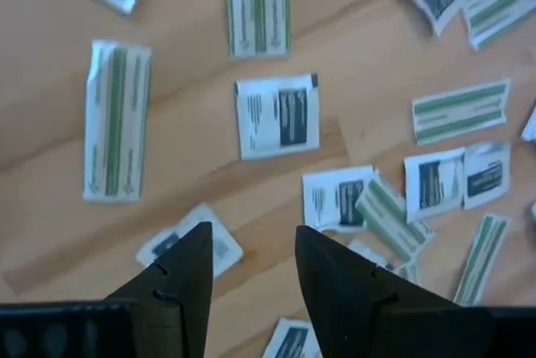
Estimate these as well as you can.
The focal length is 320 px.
### In the wrist camera image, does the striped strip at (119,58) need to be moved right or left to be at the green-and-white strip at (452,113)? Answer in JSON.
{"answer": "right"}

### To widen the gap from the green-and-white strip at (452,113), which vertical direction should the gripper move in the picture? Answer in JSON.
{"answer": "down"}

### To be placed on the green-and-white strip at (452,113), does the striped strip at (119,58) have to go down or up in the frame? Answer in JSON.
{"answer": "down"}

